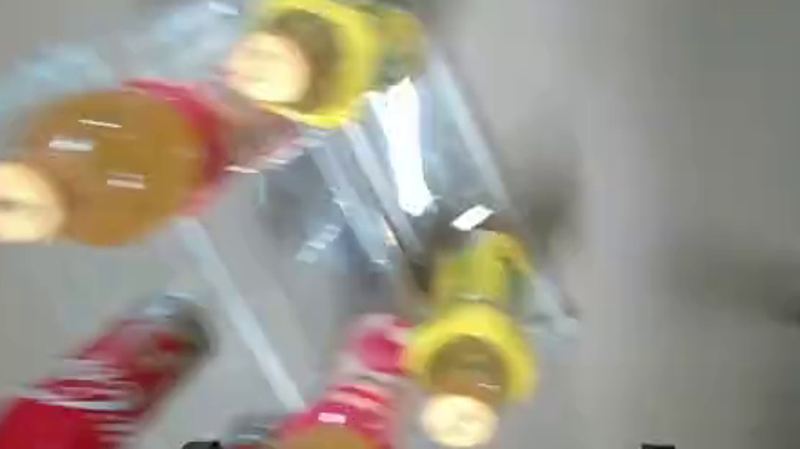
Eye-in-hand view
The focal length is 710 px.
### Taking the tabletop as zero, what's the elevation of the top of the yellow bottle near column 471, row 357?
Measured up from the tabletop, the highest point of the yellow bottle near column 471, row 357 is at 0.201 m.

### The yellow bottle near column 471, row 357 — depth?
From the viewpoint of this photo, the yellow bottle near column 471, row 357 is 0.356 m away.

